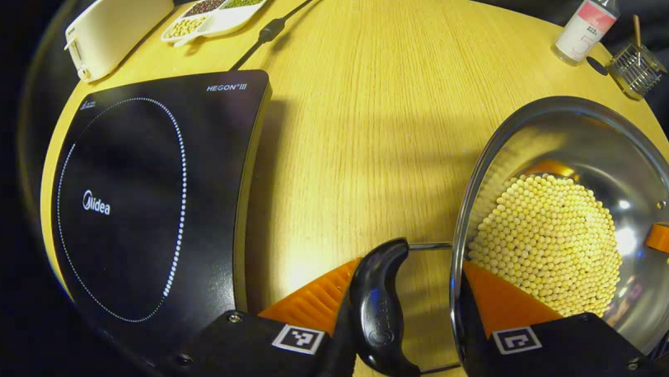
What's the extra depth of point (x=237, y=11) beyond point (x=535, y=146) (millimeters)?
134 mm

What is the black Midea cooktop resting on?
The wooden table

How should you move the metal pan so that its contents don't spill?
Keep it level and move slowly

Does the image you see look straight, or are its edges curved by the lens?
Curved, like a wide-angle lens

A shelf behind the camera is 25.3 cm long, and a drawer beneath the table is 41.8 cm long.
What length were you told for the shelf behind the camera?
25.3 cm

